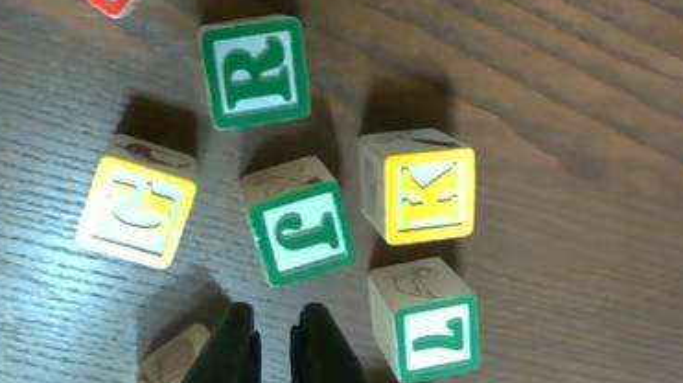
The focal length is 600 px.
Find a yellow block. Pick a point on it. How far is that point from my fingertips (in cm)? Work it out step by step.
Where the fingertips would meet: pixel (265, 337), depth ≈ 9.5 cm
Yellow block: pixel (428, 177), depth ≈ 19.1 cm
Ahead = object depth - fingertip depth = 19.1 - 9.5 = 9.6 cm
Right of the fingertips ≈ 5.1 cm
Down from the fingertips ≈ -1.7 cm
Straight-line distance = √(ahead² + right² + down²) = √(9.6² + 5.1² + (-1.7)²) = 11.0 cm
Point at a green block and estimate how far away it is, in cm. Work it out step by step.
Location: (253, 48)
Edge pixels: (248, 19), (265, 124)
Size in the image = √((265 - 248)² + (124 - 19)²) = 106 px
Physical size ≈ 3.1 cm
Distance = focal length · physical size / size in the image = 600 · 3.1 / 106 = 17.5 cm
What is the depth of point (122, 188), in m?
0.178
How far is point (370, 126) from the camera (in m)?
0.216
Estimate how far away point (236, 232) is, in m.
0.218
